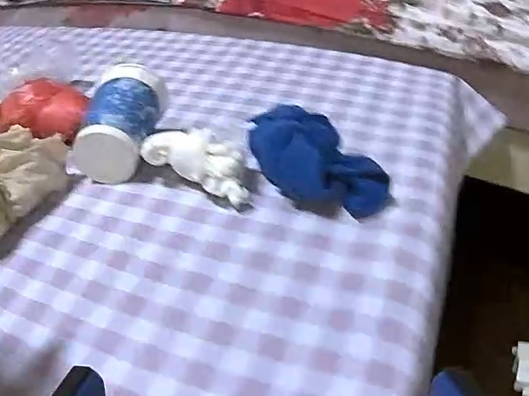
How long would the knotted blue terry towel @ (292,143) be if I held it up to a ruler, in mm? It's 109 mm long.
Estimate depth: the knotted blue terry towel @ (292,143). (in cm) It's about 31.5 cm away.
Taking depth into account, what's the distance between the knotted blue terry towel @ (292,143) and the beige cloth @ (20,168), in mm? Best guess: 201 mm.
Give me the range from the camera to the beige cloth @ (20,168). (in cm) The beige cloth @ (20,168) sits about 31.3 cm away.
